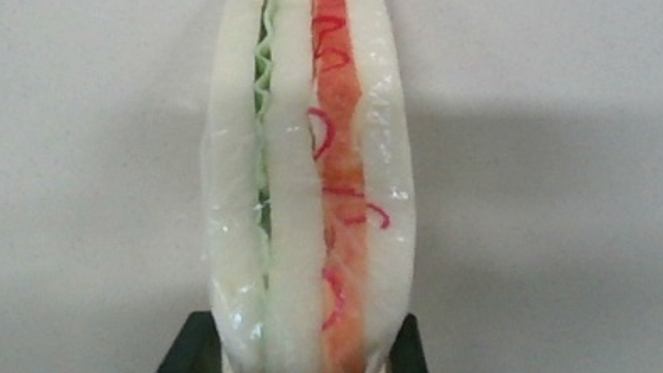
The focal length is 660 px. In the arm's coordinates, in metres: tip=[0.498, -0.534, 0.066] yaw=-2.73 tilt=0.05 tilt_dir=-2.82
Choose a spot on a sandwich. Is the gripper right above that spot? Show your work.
Sandwich: pixel (307, 230)
Spot straight below the gripper: (305, 344)
Gap right in the image ~ 0.002 m
Gap up in the image ~ 0.035 m
Image right, in the arm's axes = (cos(yaw), sin(yaw)) = (cos(-2.73), sin(-2.73)) = (-0.916, -0.400)
Image up, in the arm's axes = (-sin(yaw), cos(yaw)) = (0.400, -0.916)
Move = gap right * image right + gap up * image up = 0.002 * (-0.916, -0.400) + 0.035 * (0.400, -0.916) = (0.012, -0.033) m
Target = tip + move = (0.498, -0.534) + (0.012, -0.033) = (0.510, -0.567) m
Distance to move = sqrt(0.012**2 + (-0.033)**2) = 0.035 m
Lined up (within 0.02 m)? 0.035 >= 0.02, so no
